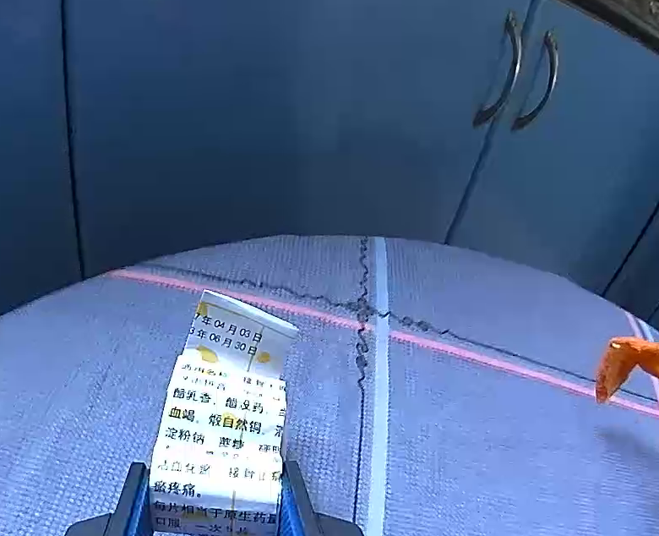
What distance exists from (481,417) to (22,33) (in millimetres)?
267

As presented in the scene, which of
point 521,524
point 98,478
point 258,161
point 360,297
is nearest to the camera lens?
point 98,478

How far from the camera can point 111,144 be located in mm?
278

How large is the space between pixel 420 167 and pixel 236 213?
0.175 metres

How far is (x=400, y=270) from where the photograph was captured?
0.239 metres

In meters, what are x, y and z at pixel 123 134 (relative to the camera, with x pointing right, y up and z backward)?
(-0.114, 0.081, -0.279)

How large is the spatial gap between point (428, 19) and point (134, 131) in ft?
0.733

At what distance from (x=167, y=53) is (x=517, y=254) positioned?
55.4 centimetres

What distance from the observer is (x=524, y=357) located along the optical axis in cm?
21.9

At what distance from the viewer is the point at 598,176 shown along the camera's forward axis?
2.249 ft

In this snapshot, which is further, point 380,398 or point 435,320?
point 435,320

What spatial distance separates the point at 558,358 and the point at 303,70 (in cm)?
22.5

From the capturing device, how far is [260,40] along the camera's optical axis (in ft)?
0.953

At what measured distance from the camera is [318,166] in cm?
38.3

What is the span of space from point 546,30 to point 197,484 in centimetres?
48.5

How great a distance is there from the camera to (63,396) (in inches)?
5.79

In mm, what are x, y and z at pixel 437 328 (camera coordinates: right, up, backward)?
(46, -24, -216)

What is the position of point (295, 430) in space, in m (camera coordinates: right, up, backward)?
(-0.010, -0.052, -0.161)

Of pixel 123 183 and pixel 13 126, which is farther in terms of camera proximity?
pixel 123 183

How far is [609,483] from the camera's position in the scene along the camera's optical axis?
17.9 centimetres

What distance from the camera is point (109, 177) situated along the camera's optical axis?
11.48 inches

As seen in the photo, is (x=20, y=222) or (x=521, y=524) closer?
(x=521, y=524)

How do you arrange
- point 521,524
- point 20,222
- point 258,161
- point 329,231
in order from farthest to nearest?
1. point 329,231
2. point 258,161
3. point 20,222
4. point 521,524
